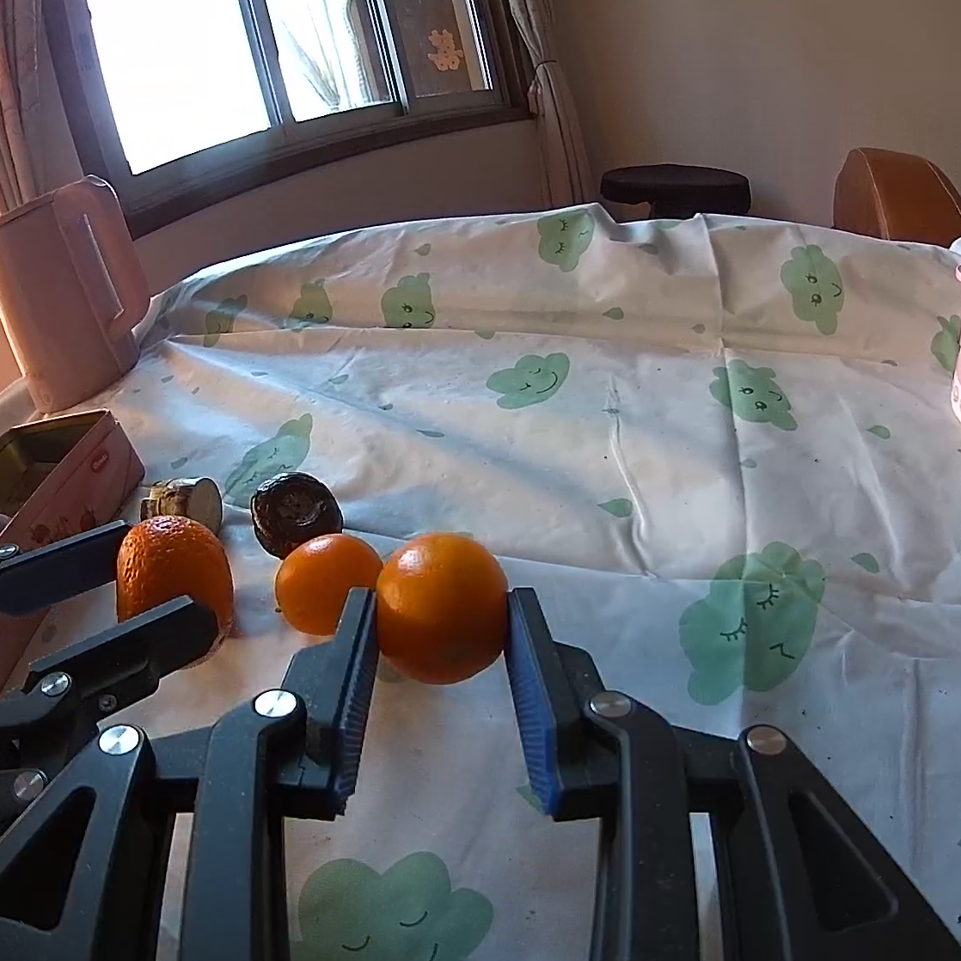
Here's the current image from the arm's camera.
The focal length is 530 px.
Looking at the picture, what's the actual width of the orange seen at (442, 589)?
Answer: 1.1 inches
camera to the orange seen at (442, 589) distance pls
Answer: 4.3 inches
